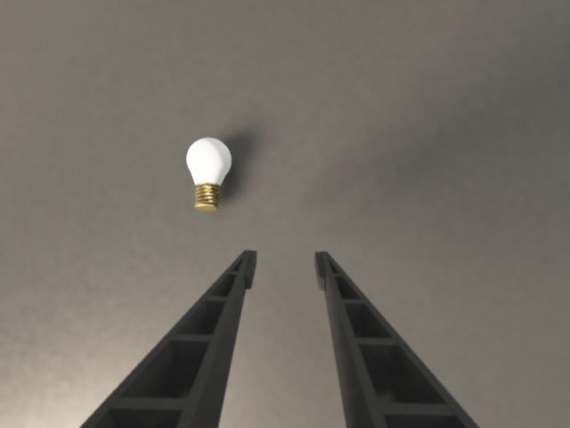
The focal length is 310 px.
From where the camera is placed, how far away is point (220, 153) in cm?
15.2

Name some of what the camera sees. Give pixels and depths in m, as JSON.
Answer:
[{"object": "bulb", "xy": [208, 170], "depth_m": 0.151}]

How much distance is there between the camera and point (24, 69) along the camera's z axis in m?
0.191

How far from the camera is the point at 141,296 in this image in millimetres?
157

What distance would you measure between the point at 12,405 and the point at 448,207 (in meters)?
0.236

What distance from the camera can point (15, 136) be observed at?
181 mm

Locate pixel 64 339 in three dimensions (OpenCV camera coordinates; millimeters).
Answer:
(-110, 62, 155)

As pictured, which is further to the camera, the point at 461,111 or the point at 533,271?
the point at 461,111

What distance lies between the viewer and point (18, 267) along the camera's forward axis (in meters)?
0.164

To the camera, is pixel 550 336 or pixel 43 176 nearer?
pixel 550 336

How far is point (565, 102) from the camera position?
17.0 cm

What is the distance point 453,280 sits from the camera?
15.2 cm

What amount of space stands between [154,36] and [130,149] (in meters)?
0.076

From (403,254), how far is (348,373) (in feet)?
0.334

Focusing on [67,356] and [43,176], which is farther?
[43,176]

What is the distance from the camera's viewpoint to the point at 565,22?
0.181 meters

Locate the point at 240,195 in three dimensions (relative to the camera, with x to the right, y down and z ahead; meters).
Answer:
(-0.024, -0.010, 0.167)

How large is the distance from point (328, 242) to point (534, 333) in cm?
10.5
